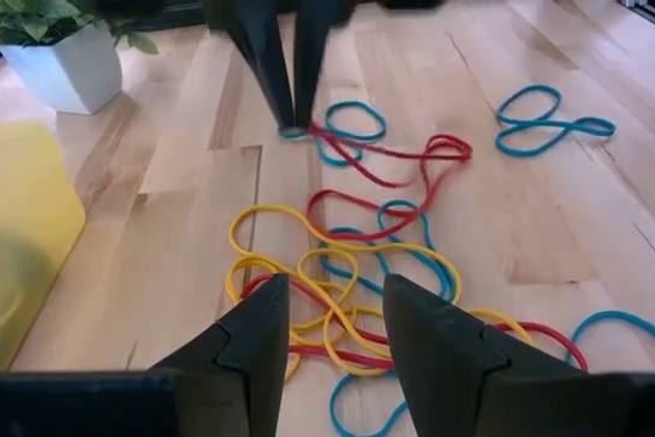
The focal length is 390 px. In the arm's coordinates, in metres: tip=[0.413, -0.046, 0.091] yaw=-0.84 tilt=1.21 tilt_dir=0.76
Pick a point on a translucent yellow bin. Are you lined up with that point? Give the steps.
Translucent yellow bin: pixel (11, 231)
Going straight down, the gripper lands at: (343, 411)
Gap right in the image ≈ -0.158 m
Gap up in the image ≈ 0.073 m
Image right, in the arm's axes = (cos(yaw), sin(yaw)) = (cos(-0.84), sin(-0.84)) = (0.667, -0.745)
Image up, in the arm's axes = (-sin(yaw), cos(yaw)) = (0.745, 0.667)
Move = gap right × image right + gap up × image up = -0.158 × (0.667, -0.745) + 0.073 × (0.745, 0.667) = (-0.051, 0.166) m
Target = tip + move = (0.413, -0.046) + (-0.051, 0.166) = (0.362, 0.120) m
Distance to move = √((-0.051)² + 0.166²) = 0.174 m
Lined up (within 0.02 m)? 0.174 ≥ 0.02, so no
